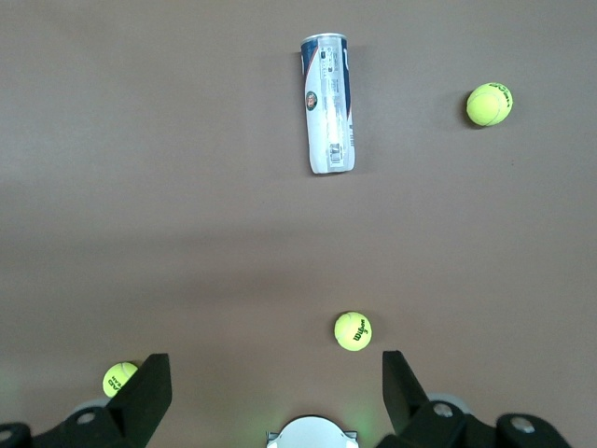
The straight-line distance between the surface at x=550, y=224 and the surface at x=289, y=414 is 0.626 m.
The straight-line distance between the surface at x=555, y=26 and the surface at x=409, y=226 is 0.401 m.
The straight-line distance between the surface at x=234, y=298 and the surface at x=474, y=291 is 0.458 m.
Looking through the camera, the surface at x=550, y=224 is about 0.647 m away.
